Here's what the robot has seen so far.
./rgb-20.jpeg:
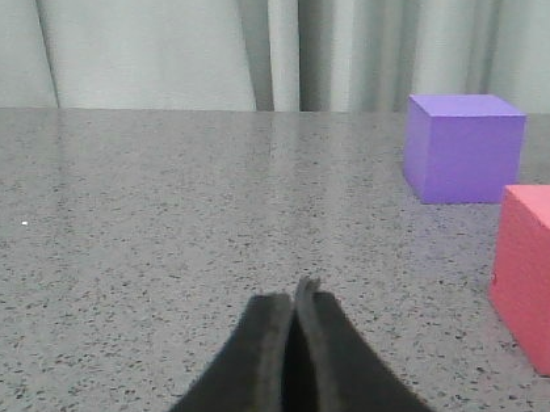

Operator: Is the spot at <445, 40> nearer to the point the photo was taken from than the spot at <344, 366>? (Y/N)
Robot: N
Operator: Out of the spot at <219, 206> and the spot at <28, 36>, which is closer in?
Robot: spot at <219, 206>
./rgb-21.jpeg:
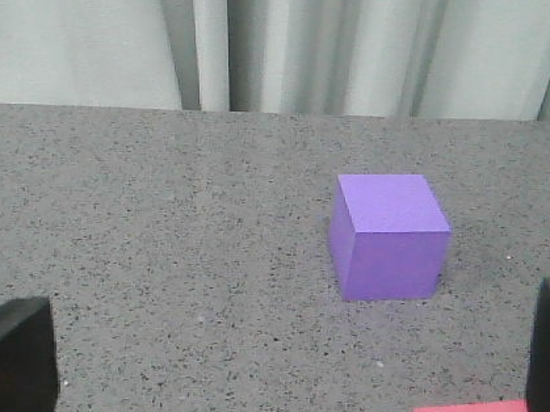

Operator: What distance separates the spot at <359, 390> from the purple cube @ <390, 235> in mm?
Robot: 92
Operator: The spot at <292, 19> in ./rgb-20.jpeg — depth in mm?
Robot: 620
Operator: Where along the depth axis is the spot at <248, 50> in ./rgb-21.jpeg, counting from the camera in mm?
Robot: 602
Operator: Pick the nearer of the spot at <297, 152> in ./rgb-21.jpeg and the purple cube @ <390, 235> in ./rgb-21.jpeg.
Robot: purple cube @ <390, 235> in ./rgb-21.jpeg
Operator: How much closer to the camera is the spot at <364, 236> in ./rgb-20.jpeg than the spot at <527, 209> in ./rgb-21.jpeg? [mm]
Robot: 142
